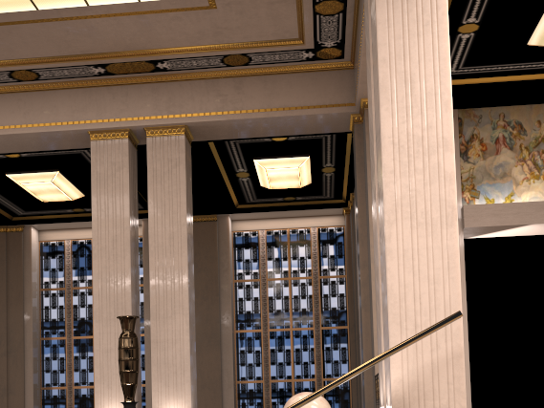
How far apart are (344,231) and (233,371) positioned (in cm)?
468

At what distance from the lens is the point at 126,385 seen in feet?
43.0

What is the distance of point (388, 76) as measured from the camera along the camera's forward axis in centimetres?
867

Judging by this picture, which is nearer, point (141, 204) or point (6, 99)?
point (6, 99)

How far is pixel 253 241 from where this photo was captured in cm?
2249

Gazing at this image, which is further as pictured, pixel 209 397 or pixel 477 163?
pixel 209 397

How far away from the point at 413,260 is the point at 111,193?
27.3ft

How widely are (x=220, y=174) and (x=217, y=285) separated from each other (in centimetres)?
395

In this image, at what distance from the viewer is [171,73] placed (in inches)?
611

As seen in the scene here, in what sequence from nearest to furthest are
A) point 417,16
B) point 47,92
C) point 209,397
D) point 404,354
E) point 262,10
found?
1. point 404,354
2. point 417,16
3. point 262,10
4. point 47,92
5. point 209,397

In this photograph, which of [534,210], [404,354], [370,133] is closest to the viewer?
[404,354]

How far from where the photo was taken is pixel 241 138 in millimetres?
16320

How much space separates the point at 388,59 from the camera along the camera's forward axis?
8.71m

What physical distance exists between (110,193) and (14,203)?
20.9 ft

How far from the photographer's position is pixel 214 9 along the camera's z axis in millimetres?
13537

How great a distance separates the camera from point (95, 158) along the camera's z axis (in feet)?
50.9

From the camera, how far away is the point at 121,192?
1533 centimetres

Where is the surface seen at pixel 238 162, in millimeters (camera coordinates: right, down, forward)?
(-717, -848, 18325)

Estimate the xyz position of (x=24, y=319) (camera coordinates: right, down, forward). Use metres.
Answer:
(-6.52, 2.99, 21.79)

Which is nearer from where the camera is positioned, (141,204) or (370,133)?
(370,133)

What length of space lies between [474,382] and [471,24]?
11380 mm

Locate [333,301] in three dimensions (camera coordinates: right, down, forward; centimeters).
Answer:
(160, 252, 2195)

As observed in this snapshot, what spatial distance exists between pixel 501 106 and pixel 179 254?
20.2 ft
